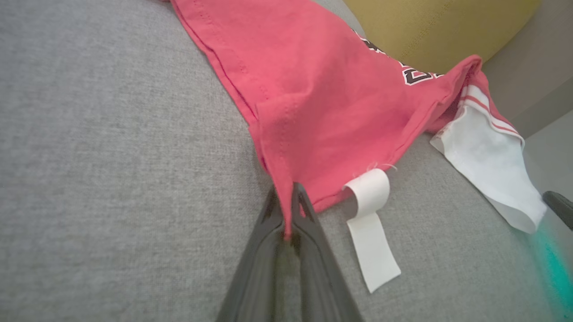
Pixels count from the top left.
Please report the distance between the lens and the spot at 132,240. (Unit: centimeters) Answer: The spot at 132,240 has a depth from the camera of 7.4 centimetres.
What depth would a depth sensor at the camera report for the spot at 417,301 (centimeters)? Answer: The spot at 417,301 appears at a camera distance of 11.1 centimetres.
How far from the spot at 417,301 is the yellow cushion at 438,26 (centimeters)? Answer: A string stretched from the yellow cushion at 438,26 to the spot at 417,301 would measure 63.1 centimetres.
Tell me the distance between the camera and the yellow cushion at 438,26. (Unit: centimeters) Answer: Judging by eye, the yellow cushion at 438,26 is 49.5 centimetres from the camera.
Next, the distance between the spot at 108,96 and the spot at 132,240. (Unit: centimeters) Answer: As the crow flies, the spot at 108,96 to the spot at 132,240 is 6.8 centimetres.
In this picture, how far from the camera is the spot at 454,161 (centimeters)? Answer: The camera sees the spot at 454,161 at a depth of 19.7 centimetres.
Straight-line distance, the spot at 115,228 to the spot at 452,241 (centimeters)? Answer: The spot at 452,241 lies at a distance from the spot at 115,228 of about 18.7 centimetres.
